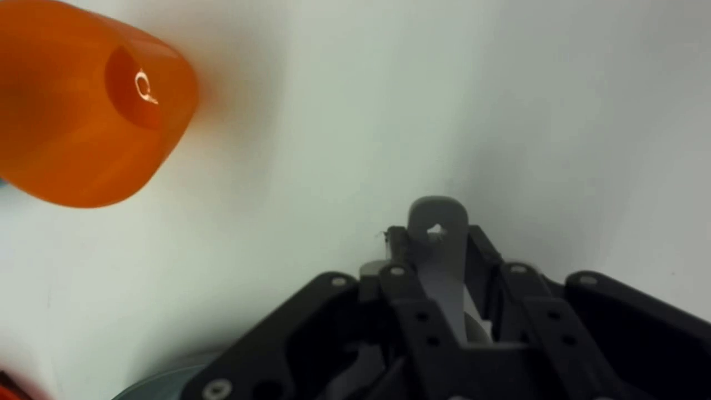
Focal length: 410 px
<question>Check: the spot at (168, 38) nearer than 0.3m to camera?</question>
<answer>Yes.</answer>
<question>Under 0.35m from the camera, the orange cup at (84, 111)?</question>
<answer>Yes.</answer>
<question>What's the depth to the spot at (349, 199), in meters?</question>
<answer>The spot at (349, 199) sits about 0.262m away.</answer>
